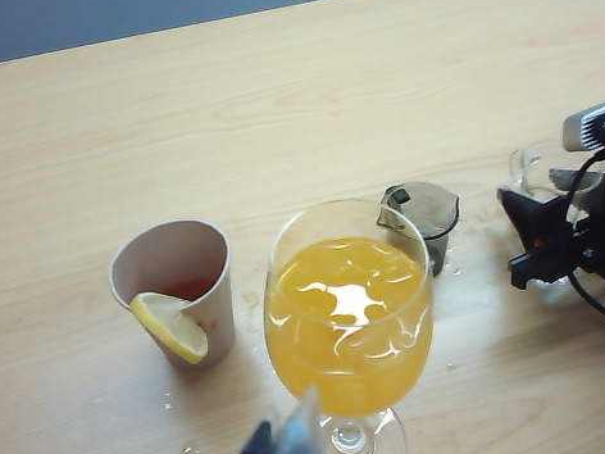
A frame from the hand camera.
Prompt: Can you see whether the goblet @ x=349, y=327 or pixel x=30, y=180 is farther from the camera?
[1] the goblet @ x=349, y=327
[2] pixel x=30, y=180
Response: [2] pixel x=30, y=180

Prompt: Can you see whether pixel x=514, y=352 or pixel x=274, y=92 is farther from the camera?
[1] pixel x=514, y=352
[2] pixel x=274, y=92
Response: [2] pixel x=274, y=92

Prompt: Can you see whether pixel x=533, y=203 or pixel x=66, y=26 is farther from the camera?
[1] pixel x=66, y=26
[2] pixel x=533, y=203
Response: [1] pixel x=66, y=26

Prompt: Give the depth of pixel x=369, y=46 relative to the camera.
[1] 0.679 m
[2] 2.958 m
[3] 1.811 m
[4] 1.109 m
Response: [1] 0.679 m

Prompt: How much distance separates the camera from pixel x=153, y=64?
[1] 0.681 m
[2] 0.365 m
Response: [1] 0.681 m

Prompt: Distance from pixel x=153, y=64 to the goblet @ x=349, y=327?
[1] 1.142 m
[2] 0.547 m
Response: [2] 0.547 m

